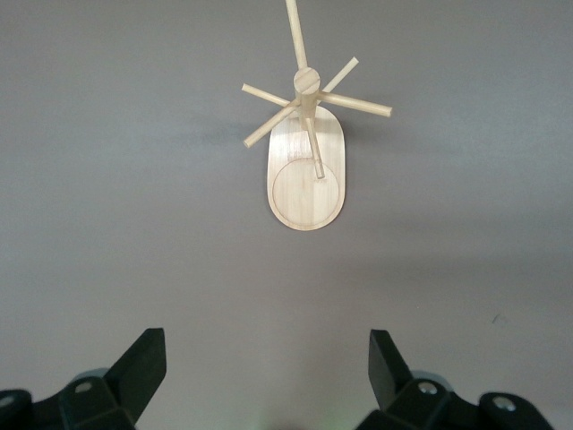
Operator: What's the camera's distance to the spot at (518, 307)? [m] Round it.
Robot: It's about 0.64 m away.
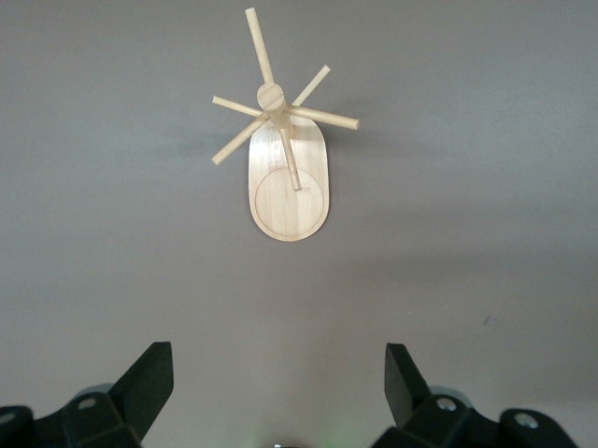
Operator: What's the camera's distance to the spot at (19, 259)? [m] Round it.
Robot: It's about 0.66 m away.
